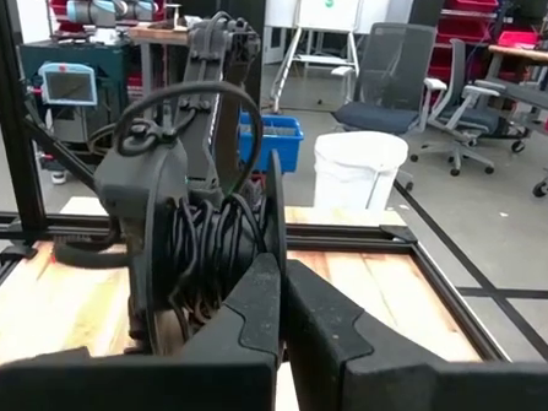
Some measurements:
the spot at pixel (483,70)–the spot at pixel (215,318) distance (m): 4.39
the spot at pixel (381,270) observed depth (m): 0.74
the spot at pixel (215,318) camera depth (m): 0.07
